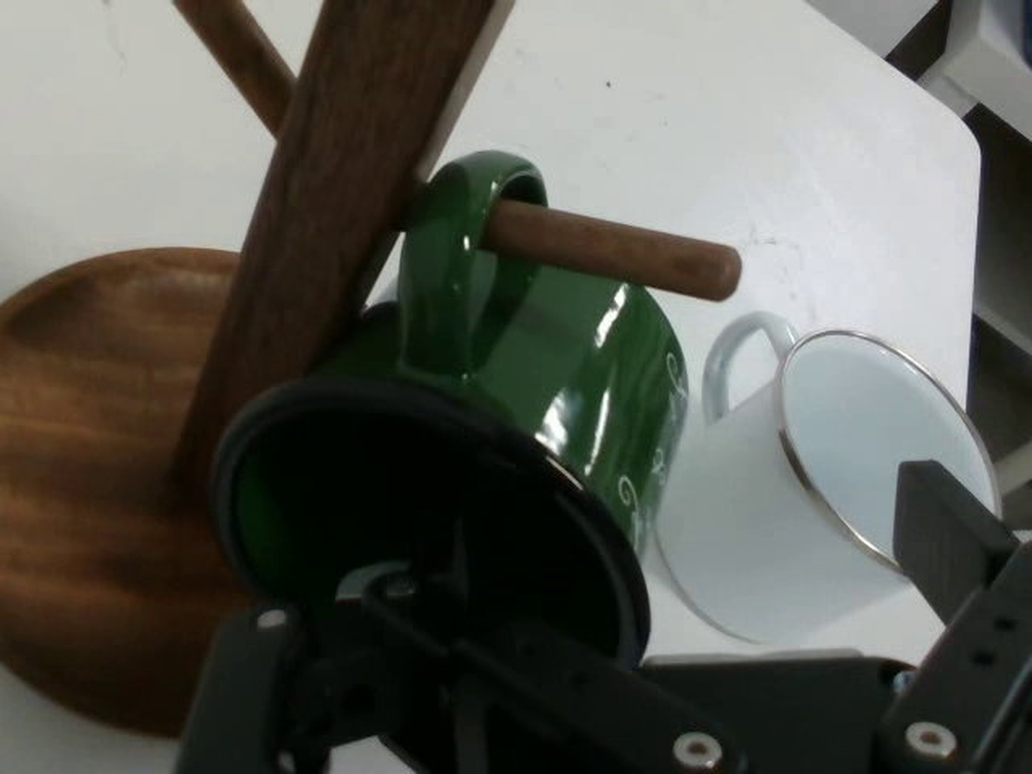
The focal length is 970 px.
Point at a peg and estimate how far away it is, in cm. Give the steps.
Position in the image: (620, 255)
Endpoints: (489, 225), (738, 277)
Span in pixels = √((738 - 489)² + (277 - 225)²) = 254 px
True span ≈ 4.3 cm
Depth = focal length · true span / span in pixels = 970 · 4.3 / 254 = 16.4 cm
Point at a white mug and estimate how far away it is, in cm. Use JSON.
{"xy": [837, 470], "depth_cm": 34.5}
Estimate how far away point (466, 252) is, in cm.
16.2
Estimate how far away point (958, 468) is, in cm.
31.6
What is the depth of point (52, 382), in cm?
26.8
